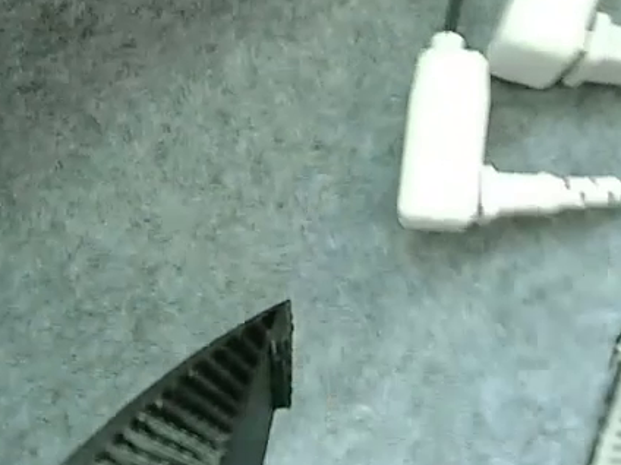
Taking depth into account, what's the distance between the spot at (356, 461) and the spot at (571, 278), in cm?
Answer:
8.6 cm.
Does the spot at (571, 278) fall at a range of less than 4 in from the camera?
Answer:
No.
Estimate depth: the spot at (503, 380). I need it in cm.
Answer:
19.5 cm.
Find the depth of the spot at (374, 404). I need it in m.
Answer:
0.204 m.
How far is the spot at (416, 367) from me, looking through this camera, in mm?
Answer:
202 mm.
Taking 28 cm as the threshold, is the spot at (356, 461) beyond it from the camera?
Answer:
No.
